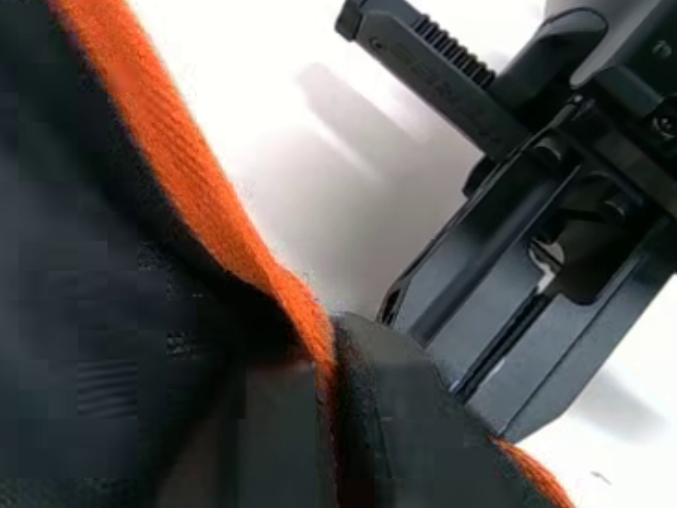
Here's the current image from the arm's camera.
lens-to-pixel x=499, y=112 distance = 0.146 metres
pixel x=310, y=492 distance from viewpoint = 0.060 metres
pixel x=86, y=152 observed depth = 0.099 metres
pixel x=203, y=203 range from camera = 0.098 metres
